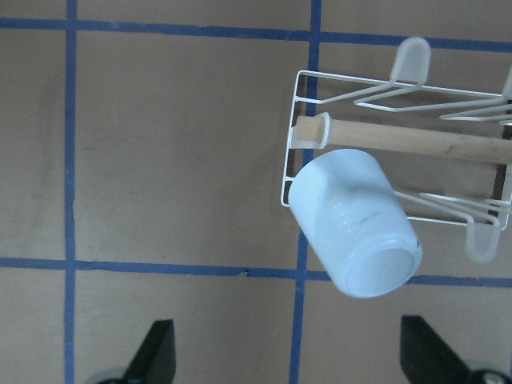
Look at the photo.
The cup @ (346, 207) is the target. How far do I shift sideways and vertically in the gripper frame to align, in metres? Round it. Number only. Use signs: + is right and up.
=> [0.04, 0.04]
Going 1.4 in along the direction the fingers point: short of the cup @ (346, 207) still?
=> yes
